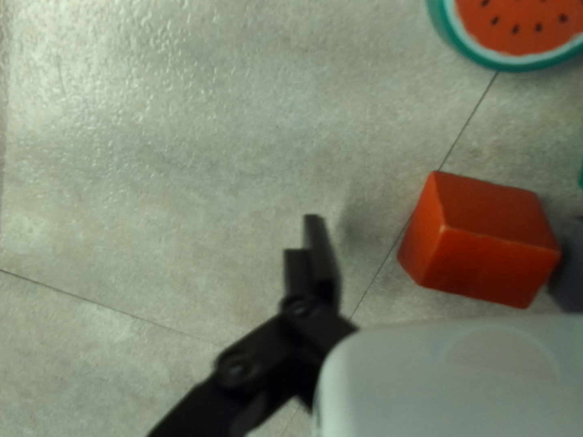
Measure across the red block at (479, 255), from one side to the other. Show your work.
Actual size ≈ 4.3 cm
Edges: (470, 297), (495, 184)
Size in the image = √((495 − 470)² + (297 − 184)²) = 116 px
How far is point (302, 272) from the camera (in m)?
0.127
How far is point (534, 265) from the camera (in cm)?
14.0
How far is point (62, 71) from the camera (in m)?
0.161
